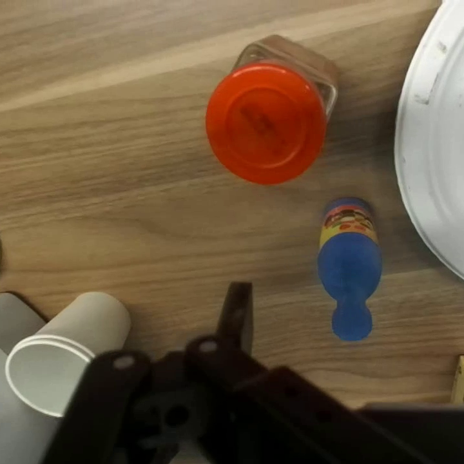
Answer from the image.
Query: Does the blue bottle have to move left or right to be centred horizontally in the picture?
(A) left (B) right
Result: A
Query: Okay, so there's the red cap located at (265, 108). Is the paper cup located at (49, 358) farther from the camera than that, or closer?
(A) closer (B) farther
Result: B
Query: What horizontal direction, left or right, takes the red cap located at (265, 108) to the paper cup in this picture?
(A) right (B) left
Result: B
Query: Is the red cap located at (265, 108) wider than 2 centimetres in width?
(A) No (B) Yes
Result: B
